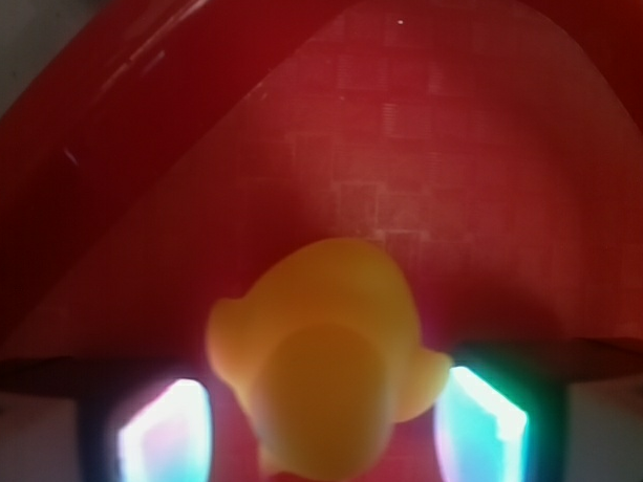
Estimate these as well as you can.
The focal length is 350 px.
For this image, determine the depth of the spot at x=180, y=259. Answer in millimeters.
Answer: 67 mm
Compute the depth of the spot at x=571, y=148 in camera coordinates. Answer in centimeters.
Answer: 7.4 cm
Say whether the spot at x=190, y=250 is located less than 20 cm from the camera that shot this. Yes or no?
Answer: yes
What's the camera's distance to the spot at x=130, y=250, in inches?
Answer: 2.5 in
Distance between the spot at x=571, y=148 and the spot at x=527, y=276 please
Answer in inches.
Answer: 1.2 in
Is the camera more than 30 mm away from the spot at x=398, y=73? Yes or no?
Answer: yes
